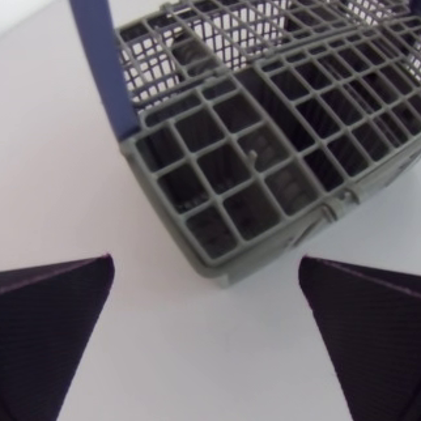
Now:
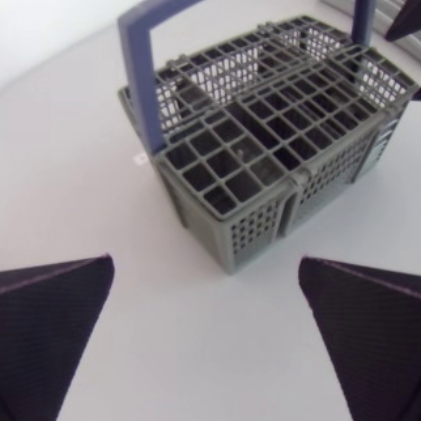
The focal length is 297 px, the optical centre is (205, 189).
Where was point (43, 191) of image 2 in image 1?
[18, 172]
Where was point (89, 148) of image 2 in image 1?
[72, 118]
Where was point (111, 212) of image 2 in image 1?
[97, 202]
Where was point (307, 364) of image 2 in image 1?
[330, 396]
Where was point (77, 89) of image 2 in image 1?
[63, 47]
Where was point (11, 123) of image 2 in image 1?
out of view
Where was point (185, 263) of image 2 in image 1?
[189, 273]
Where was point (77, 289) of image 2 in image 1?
on the gripper
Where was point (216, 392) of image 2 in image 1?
out of view
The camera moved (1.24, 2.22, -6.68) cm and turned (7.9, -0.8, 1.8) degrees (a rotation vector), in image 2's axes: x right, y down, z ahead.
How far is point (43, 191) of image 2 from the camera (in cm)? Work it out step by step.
Match in image 1: (18, 172)
Lens distortion: too large to triangulate
Depth: about 33.0 cm
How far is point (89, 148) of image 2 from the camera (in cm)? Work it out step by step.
Match in image 1: (72, 118)
Lens distortion: too large to triangulate
Depth: about 35.6 cm
